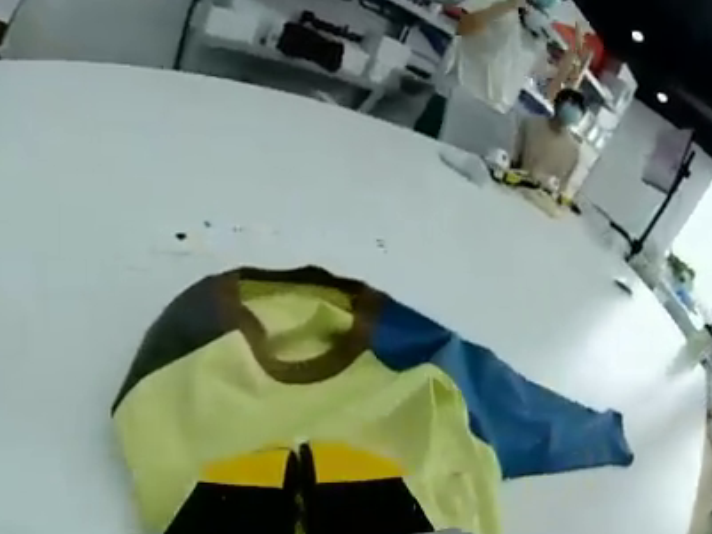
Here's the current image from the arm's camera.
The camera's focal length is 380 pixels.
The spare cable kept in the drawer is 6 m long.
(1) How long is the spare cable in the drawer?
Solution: 6 m
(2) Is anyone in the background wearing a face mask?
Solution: Yes
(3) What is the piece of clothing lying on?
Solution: A white table
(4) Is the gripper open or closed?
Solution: Closed, or nearly so
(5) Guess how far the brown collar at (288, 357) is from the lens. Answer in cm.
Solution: 25.1cm
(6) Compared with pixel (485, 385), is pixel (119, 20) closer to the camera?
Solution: nope
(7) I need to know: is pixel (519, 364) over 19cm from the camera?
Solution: yep
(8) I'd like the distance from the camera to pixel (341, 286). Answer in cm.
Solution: 29.4cm
